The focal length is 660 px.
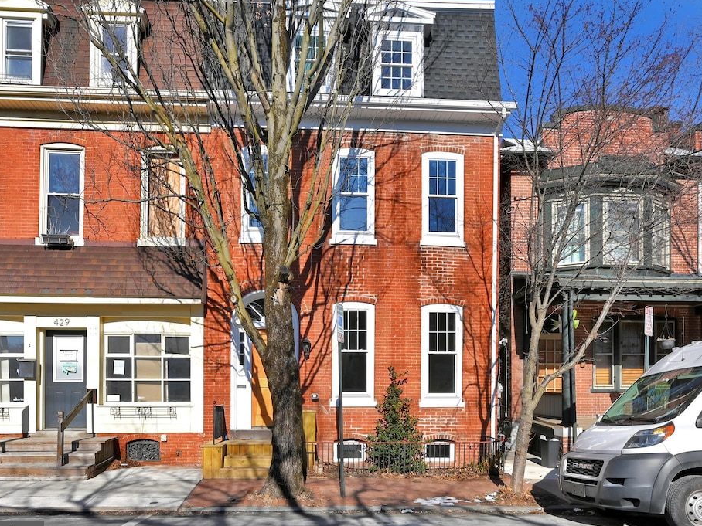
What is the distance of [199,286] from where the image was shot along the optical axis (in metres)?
13.8

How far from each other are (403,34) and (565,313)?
284 inches

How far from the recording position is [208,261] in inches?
553

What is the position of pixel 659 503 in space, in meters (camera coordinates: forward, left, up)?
(8.87, -4.12, -3.22)

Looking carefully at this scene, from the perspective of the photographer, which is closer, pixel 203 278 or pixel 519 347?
pixel 203 278

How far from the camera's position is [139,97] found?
1356cm

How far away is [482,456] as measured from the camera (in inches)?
548

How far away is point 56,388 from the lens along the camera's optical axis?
46.5 feet

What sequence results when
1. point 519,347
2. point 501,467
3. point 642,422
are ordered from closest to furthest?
point 642,422
point 501,467
point 519,347

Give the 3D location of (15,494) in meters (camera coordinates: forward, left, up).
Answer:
(11.23, 5.74, -3.96)

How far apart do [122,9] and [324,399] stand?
956cm

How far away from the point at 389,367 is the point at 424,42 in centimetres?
748

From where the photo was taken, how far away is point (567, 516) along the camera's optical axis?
1044cm

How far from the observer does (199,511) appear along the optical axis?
10.4 meters

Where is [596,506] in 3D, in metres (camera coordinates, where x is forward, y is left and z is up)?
(9.43, -3.48, -3.46)

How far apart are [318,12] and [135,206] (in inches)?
238

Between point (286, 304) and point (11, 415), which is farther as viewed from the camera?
point (11, 415)

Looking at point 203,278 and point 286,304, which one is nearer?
point 286,304

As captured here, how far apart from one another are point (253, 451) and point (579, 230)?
7410 millimetres

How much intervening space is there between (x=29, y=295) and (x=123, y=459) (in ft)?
12.8

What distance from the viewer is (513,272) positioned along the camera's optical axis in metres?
15.3

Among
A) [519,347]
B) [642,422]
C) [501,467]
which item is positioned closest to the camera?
[642,422]

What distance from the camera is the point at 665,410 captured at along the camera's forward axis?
9492mm
